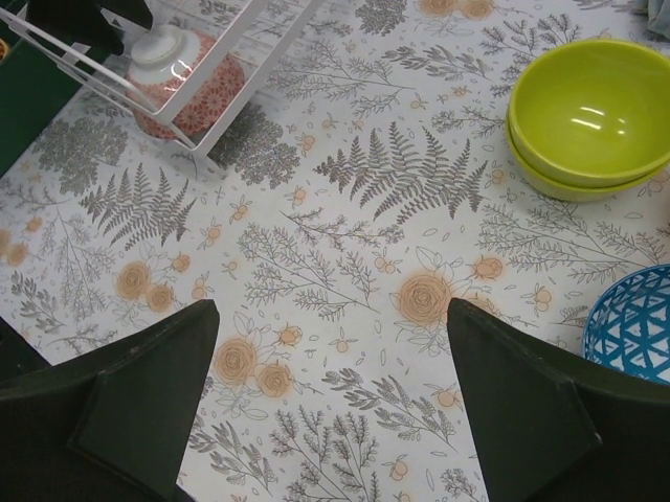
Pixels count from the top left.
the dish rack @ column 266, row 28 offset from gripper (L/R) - 3 inches left
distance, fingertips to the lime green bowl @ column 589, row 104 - 11 inches
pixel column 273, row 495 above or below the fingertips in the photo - below
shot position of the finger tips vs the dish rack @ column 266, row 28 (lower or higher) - lower
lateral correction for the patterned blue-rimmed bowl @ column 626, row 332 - 8 inches right
